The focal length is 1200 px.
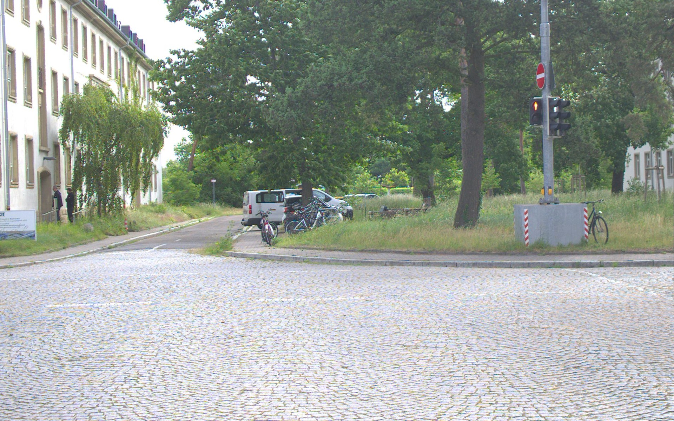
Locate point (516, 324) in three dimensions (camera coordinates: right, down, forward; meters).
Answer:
(2.03, 1.32, 13.49)

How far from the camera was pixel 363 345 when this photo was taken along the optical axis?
12088 mm

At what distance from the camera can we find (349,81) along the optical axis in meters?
30.0

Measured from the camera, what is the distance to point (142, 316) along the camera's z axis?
15.2m

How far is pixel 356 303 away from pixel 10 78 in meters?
33.3

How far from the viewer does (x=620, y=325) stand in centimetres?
1331

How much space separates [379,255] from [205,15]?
24.2 metres

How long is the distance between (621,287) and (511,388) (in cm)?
920

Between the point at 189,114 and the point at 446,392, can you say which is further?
the point at 189,114

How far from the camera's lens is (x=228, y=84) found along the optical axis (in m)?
50.0

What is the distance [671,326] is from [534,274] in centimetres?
752

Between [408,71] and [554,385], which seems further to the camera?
[408,71]

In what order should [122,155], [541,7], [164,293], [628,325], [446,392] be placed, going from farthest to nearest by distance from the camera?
[122,155] → [541,7] → [164,293] → [628,325] → [446,392]

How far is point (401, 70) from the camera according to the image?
3053 cm

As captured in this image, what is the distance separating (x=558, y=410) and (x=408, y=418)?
1.10 m

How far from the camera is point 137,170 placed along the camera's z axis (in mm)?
56525

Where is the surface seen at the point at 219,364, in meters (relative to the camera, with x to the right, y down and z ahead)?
(-1.04, 1.41, 10.78)

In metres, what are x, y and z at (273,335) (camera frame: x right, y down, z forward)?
(-0.66, 1.38, 12.93)

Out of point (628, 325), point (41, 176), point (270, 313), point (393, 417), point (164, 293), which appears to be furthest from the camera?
point (41, 176)

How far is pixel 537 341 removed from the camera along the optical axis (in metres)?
12.2

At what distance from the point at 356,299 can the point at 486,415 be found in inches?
349

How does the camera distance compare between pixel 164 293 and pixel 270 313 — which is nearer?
pixel 270 313

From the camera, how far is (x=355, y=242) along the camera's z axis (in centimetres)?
3090
